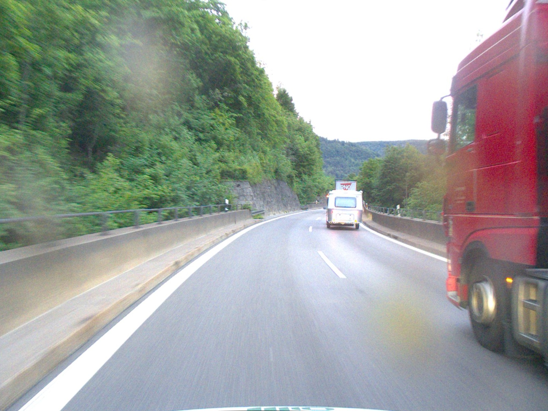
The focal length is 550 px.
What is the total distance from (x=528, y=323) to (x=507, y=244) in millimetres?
761

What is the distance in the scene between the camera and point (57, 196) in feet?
76.3

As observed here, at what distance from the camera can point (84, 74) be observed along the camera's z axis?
33449mm

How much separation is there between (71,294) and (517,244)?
5567 millimetres

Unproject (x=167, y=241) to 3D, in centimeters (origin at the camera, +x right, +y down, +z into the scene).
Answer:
(-282, 91, 1456)

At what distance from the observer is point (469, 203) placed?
6722 mm

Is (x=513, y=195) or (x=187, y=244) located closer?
(x=513, y=195)

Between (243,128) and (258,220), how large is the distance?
2032 centimetres

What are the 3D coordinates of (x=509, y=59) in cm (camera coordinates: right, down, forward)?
(242, -143, 574)

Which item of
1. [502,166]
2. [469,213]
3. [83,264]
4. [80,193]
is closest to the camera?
[502,166]

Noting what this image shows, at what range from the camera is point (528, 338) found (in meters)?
5.31

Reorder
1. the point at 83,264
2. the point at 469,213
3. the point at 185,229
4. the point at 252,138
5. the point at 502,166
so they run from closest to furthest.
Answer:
the point at 502,166 < the point at 469,213 < the point at 83,264 < the point at 185,229 < the point at 252,138

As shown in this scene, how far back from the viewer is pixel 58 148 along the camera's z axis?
28593 millimetres

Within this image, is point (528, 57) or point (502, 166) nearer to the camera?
point (528, 57)

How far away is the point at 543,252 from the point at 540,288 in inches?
13.7

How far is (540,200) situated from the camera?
5.01 meters

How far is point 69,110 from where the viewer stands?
1299 inches

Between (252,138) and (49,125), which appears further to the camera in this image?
(252,138)

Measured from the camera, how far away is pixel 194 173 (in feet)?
124

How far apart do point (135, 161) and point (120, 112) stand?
24.9 feet

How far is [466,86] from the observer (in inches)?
255

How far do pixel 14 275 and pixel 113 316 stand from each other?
58.1 inches

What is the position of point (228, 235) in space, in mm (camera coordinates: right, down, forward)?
(-1941, 1190, 23295)
